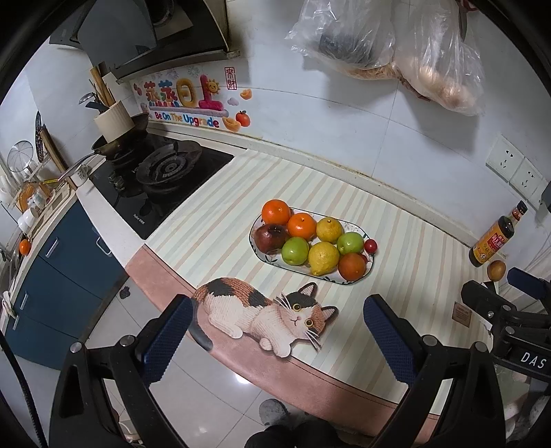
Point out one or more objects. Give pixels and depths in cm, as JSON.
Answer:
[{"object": "cat-shaped mat", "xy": [265, 312], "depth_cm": 39.2}, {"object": "oval patterned plate", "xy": [257, 253], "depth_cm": 43.5}, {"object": "gas stove", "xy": [161, 175], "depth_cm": 60.6}, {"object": "dark red apple", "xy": [270, 237], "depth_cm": 41.3}]

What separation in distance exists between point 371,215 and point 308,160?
250mm

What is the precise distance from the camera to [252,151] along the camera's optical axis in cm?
69.2

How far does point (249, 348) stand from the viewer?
1.151ft

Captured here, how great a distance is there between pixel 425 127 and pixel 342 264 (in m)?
0.365

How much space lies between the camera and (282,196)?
1.852ft

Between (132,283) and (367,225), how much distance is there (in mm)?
1515

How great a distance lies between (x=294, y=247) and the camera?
40.9 centimetres

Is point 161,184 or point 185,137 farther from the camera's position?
point 185,137

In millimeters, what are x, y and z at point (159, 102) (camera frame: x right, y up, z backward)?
(-567, 633, -755)

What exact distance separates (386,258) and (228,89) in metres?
0.672

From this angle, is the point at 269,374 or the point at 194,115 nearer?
the point at 269,374

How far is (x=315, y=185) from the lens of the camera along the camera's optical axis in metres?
0.586

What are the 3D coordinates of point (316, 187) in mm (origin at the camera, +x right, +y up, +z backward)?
(112, 132, -582)

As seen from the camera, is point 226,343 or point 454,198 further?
point 454,198

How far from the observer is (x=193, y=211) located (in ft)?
1.785

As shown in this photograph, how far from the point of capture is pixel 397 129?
39.1 cm

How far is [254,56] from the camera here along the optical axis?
0.418 m
